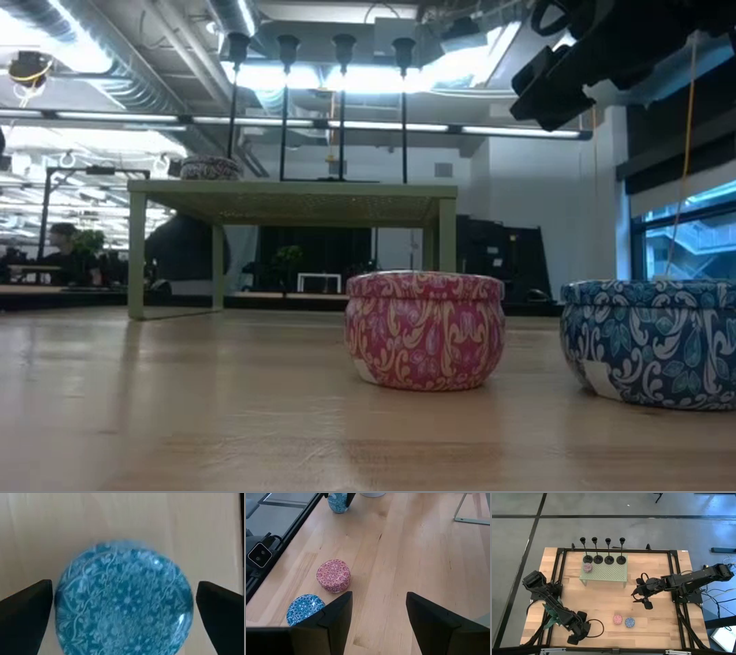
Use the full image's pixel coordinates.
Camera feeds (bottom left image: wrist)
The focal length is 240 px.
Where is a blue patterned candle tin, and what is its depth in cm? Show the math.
Location: (123, 609)
Opposite edges: (55, 610), (192, 610)
Span in pixels = 192 - 55 = 137 px
Real span ≈ 6.0 cm
Distance = focal length * real span / span in pixels = 240 * 6.0 / 137 = 10.5 cm
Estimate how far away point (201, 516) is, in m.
0.146
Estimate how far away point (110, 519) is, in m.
0.134
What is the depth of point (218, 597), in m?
0.089
